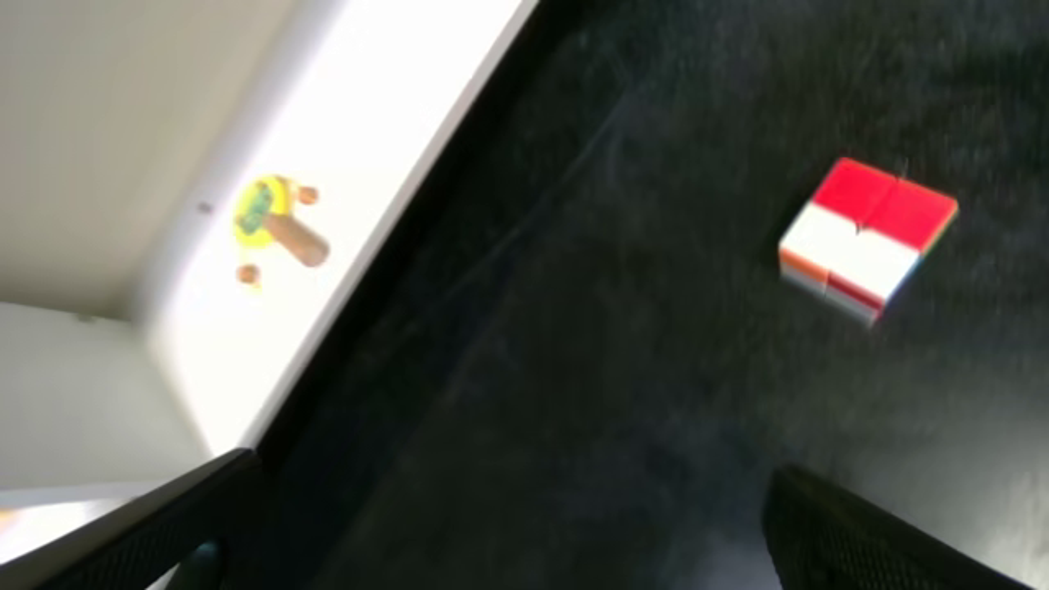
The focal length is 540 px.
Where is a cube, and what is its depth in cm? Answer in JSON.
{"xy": [872, 222], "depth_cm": 23.1}
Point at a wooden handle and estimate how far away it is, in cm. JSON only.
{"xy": [292, 235], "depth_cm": 34.9}
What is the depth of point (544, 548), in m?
0.320
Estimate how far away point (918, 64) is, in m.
0.284
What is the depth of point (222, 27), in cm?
38.8
